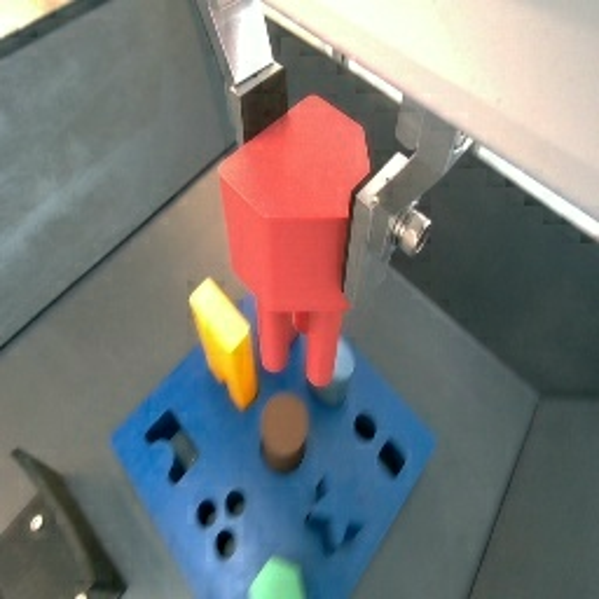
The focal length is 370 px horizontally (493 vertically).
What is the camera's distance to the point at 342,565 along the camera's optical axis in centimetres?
31.3

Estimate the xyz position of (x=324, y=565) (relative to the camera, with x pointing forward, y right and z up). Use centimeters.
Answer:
(31.3, 2.7, -17.2)

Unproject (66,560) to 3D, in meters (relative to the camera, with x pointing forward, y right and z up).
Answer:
(0.345, -0.216, -0.187)

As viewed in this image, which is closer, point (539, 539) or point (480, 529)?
point (539, 539)

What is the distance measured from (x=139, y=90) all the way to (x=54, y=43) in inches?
4.00

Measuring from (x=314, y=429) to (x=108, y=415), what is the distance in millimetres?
235

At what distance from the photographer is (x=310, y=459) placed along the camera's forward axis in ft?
1.15

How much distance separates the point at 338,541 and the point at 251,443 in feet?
0.37

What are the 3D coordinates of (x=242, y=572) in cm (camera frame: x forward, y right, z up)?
(30.9, -4.3, -17.4)

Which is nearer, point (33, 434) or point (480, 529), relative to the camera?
point (480, 529)

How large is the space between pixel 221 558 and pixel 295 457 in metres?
0.10

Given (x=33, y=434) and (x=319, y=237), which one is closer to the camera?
(x=319, y=237)

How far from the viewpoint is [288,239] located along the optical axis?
4.80 inches

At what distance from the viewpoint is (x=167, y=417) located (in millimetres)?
371

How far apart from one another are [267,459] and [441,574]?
195 millimetres

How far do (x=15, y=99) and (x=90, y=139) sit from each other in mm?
82

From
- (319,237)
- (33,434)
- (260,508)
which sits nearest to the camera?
(319,237)

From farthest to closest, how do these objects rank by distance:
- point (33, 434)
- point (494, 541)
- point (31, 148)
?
point (31, 148) → point (33, 434) → point (494, 541)

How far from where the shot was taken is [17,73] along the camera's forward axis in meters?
0.43

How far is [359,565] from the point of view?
313 mm

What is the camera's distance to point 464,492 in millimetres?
389

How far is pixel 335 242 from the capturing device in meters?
0.12

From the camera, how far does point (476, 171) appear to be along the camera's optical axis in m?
0.37
